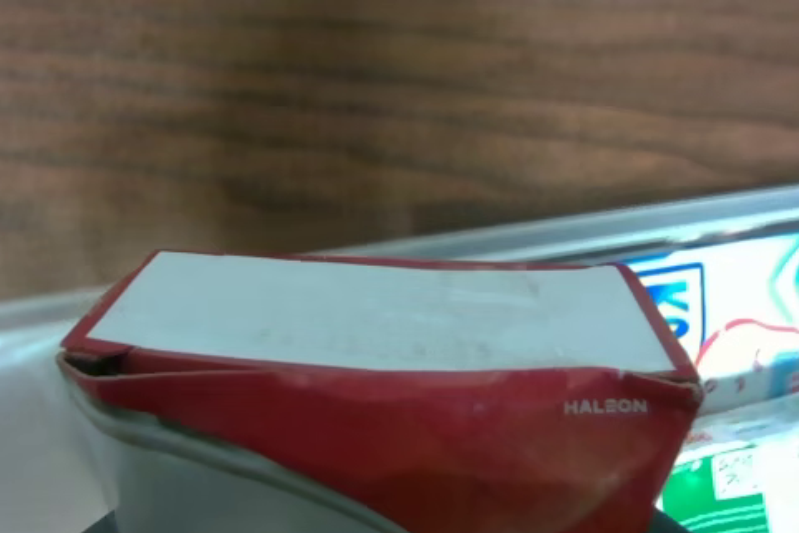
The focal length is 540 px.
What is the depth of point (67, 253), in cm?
17.3
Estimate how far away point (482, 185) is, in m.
0.196
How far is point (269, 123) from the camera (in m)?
0.181
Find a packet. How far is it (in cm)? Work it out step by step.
Pixel: (379, 425)
Edge pixels: (83, 425), (688, 425)
Size in the image = 688 − 83 = 605 px
Physical size ≈ 6.6 cm
Distance from the camera = focal length × physical size ÷ size in the image = 540 × 6.6 ÷ 605 = 5.9 cm
